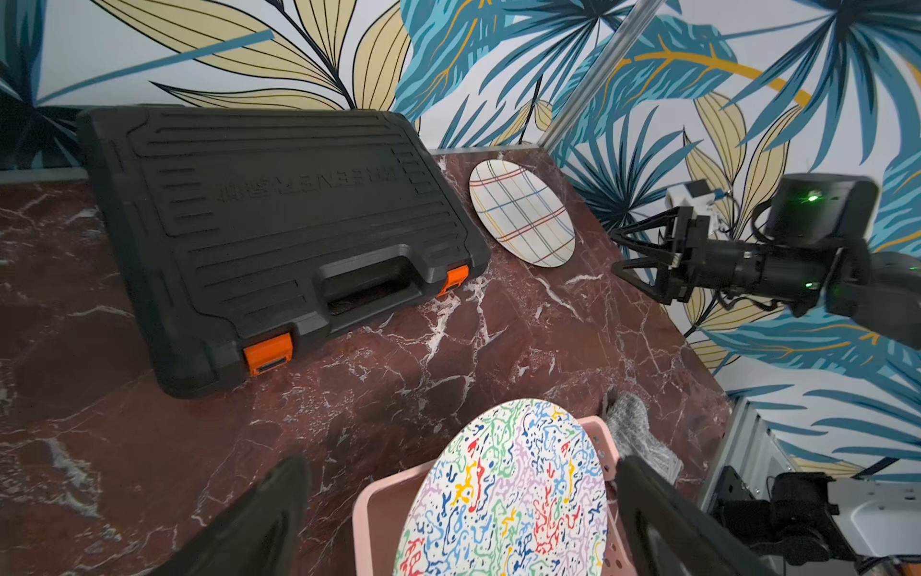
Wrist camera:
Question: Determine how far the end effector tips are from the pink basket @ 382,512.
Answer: Roughly 0.279 metres

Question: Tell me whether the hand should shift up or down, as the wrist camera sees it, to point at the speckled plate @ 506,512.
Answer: Down

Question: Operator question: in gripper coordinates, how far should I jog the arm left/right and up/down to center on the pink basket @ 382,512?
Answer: Left 0.076 metres, down 0.238 metres

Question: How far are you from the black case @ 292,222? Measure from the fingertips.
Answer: Roughly 0.314 metres

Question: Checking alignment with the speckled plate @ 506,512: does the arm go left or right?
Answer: Right

